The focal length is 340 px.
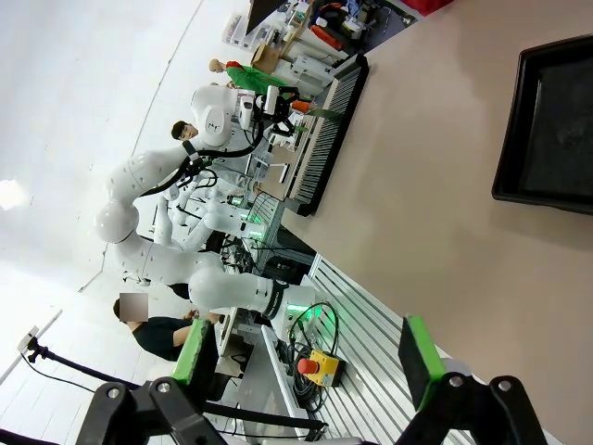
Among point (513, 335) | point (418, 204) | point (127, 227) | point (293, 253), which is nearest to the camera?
point (513, 335)

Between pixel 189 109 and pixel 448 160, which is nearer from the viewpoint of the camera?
pixel 448 160

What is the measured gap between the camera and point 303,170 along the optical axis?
43.99 inches

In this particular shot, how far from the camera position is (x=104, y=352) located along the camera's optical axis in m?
3.125

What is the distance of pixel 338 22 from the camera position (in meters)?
3.752

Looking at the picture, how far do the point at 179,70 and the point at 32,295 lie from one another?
12.751 feet

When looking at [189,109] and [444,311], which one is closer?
[444,311]

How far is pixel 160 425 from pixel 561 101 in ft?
1.326

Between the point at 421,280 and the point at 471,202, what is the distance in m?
0.121

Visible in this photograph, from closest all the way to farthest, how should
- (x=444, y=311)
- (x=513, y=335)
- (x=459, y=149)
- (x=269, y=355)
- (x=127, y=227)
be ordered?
1. (x=513, y=335)
2. (x=444, y=311)
3. (x=459, y=149)
4. (x=127, y=227)
5. (x=269, y=355)

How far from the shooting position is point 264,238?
2089 mm

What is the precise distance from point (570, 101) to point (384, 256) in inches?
13.94

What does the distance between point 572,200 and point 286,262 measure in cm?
221.3

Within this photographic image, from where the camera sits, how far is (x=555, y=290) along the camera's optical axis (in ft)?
0.745

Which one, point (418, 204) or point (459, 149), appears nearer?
point (459, 149)

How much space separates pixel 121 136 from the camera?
456.7 centimetres

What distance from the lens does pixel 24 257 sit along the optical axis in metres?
3.956

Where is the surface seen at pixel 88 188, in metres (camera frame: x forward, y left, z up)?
(4.589, 3.347, 0.651)

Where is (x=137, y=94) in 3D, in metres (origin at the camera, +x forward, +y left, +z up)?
(4.469, 2.480, 2.095)

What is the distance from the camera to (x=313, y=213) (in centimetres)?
89.8

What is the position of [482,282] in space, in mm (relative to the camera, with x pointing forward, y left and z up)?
(316, -197, -56)

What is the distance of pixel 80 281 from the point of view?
4276 mm

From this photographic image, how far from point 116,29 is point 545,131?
5.834 m
